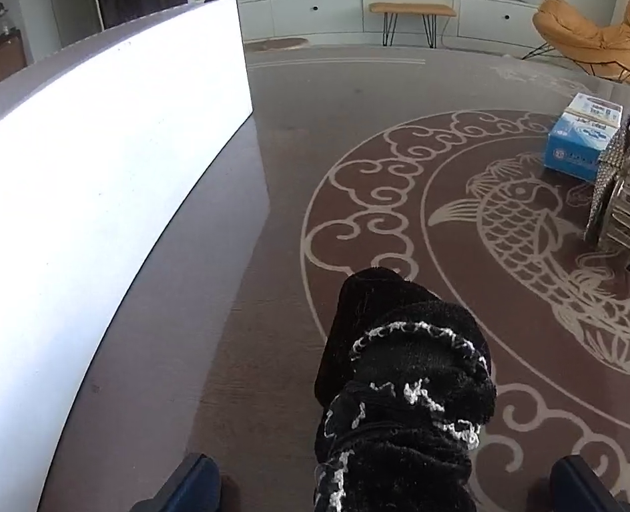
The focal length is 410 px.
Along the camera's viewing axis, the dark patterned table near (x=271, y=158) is 251 mm out.
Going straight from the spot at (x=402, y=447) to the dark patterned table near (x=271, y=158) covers 211 mm.
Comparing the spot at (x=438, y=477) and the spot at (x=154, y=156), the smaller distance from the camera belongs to the spot at (x=438, y=477).
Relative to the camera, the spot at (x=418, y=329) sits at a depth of 86 mm.
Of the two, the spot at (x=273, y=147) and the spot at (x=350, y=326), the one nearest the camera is the spot at (x=350, y=326).
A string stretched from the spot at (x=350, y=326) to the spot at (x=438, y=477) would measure 43 mm.
